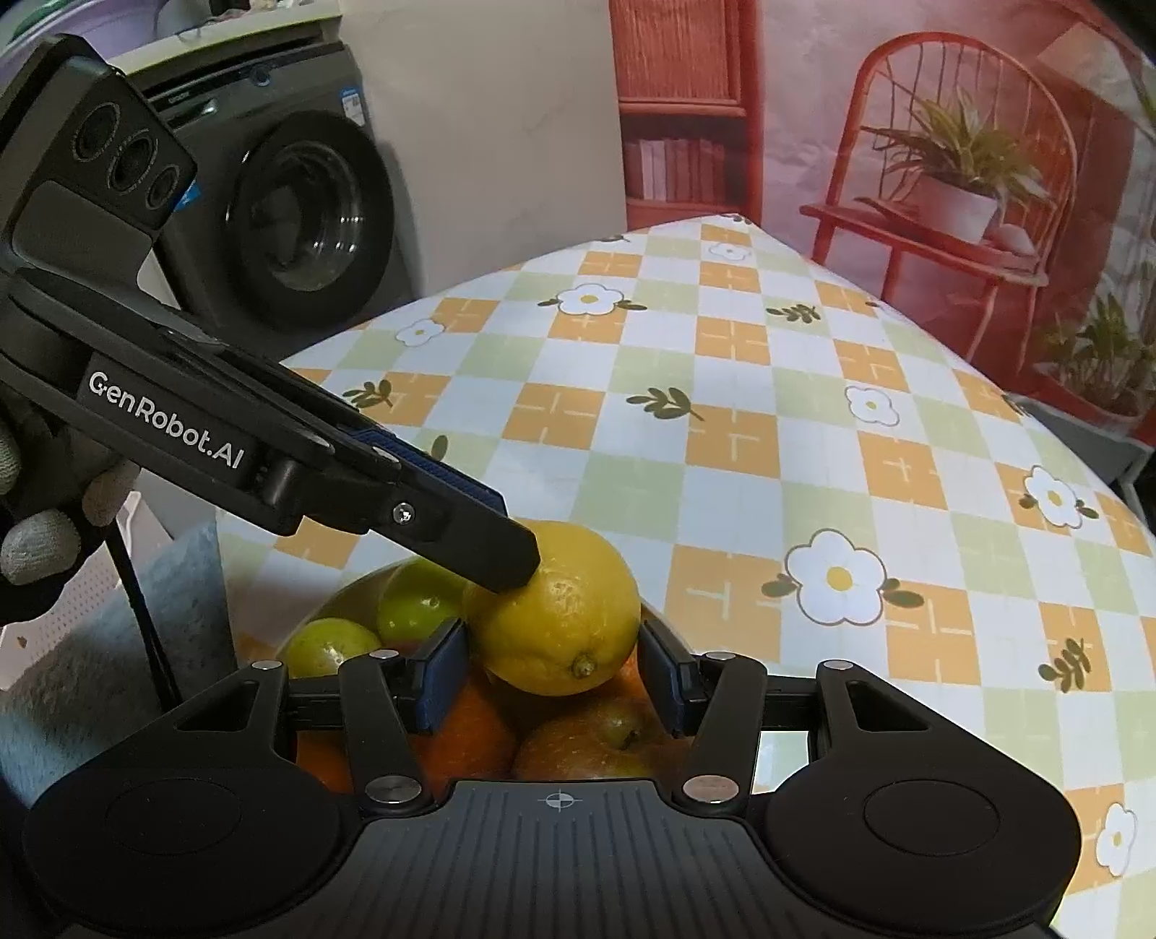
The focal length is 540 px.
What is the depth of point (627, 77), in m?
0.583
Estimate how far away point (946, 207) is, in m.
0.552
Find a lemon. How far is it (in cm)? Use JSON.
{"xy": [555, 637], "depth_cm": 12.7}
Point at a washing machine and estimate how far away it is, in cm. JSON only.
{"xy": [279, 249], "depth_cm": 99.6}
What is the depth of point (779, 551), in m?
0.252
